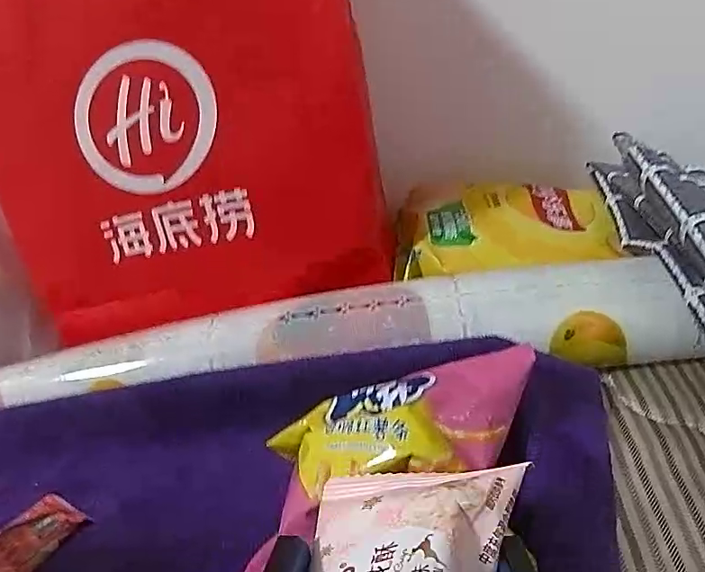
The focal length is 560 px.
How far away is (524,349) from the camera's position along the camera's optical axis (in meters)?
0.190

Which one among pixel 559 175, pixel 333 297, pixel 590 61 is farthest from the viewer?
pixel 559 175

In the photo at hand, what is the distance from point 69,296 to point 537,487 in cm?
29.5

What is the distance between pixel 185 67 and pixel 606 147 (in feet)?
0.957

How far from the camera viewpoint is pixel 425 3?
339 millimetres

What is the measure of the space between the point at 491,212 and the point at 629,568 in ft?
0.741

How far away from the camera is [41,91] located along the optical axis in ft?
0.848

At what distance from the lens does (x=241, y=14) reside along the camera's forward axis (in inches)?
9.37

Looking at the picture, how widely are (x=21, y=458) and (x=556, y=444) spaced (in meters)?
0.278

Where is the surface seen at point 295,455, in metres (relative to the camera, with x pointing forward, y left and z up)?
(0.189, 0.021, -0.059)

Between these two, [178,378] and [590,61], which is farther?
[590,61]

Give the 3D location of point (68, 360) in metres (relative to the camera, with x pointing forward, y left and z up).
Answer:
(0.280, 0.159, -0.034)

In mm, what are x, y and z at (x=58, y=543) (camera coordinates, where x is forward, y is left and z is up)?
(210, 140, -110)

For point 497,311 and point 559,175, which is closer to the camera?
point 497,311

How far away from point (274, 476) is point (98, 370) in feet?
0.385

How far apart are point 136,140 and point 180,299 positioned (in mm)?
97

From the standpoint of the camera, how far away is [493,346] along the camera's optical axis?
23.8 cm

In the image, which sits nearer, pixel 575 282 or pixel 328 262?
pixel 575 282

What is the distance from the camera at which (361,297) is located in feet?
0.890

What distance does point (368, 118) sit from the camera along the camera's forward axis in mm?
272

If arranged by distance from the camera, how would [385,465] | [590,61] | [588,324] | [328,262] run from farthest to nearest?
[590,61], [328,262], [588,324], [385,465]

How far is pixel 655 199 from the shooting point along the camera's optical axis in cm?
24.9

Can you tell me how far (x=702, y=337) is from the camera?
9.47 inches
